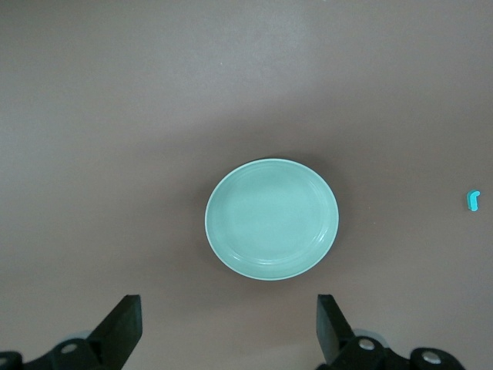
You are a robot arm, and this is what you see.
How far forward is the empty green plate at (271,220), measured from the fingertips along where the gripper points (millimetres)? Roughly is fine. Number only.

298

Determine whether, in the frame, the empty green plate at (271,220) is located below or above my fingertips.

above

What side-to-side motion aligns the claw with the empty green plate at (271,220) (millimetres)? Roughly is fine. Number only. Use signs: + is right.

+45

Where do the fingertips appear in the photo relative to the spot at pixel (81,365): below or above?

above

